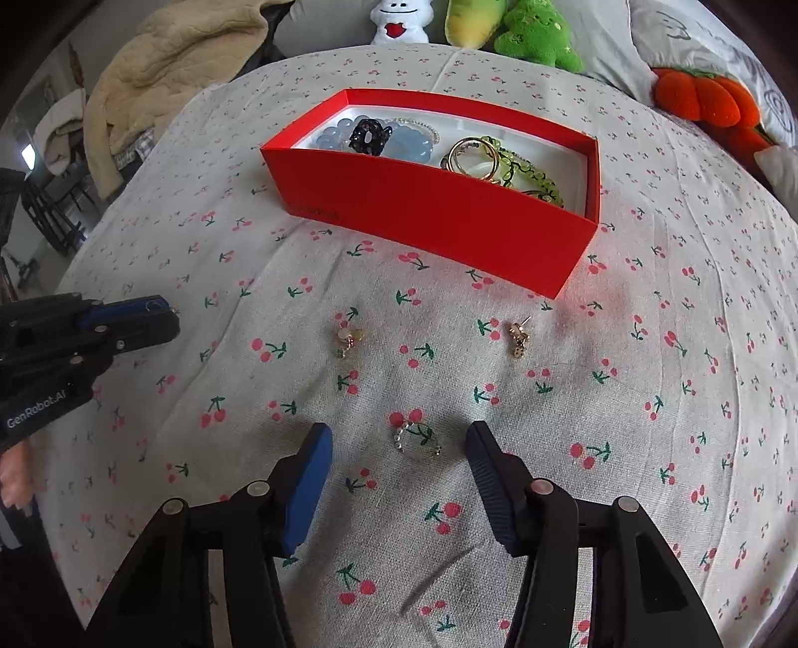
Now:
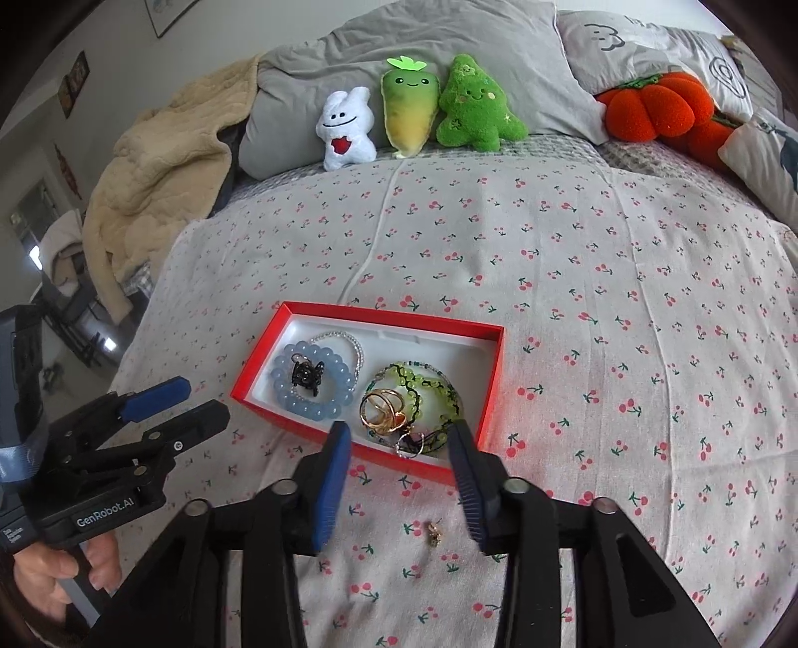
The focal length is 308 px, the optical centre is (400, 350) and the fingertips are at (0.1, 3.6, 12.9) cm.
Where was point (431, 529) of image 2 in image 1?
[514, 330]
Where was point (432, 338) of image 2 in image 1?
[520, 135]
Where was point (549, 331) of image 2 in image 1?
[616, 186]
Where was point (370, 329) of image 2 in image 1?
[447, 118]
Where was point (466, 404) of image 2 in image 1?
[562, 194]
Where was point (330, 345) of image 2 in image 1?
[397, 124]
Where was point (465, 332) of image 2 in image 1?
[556, 138]
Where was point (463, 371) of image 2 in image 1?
[555, 169]
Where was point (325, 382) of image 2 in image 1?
[392, 148]
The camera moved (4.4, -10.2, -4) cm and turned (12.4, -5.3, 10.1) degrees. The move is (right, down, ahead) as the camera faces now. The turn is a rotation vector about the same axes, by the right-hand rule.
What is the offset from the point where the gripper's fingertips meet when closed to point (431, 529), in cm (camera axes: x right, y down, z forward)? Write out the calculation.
Match in image 1: (514, 330)
Lens distortion: too large to triangulate
Estimated depth: about 16.6 cm
Right of the camera: about 1.9 cm
Down from the camera: about 11.0 cm
From the fingertips = (right, down, depth) - fingertips = (1.9, 11.0, 16.6) - (0.1, 3.6, 12.9) = (1.8, 7.4, 3.7) cm
Would closing now pinch that exact spot? no
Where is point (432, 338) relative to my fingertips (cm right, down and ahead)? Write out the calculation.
Match in image 1: (520, 135)
Lens distortion: too large to triangulate
Estimated depth: about 20.2 cm
Right of the camera = (x - centre x) * depth / focal length = (432 - 400) * 20.2 / 308 = 2.1 cm
Down from the camera = (y - centre y) * depth / focal length = (338 - 350) * 20.2 / 308 = -0.8 cm
From the fingertips = (right, down, depth) - fingertips = (2.1, -0.8, 20.2) - (0.1, 3.6, 12.9) = (2.0, -4.4, 7.3) cm
Would closing now pinch that exact spot? no
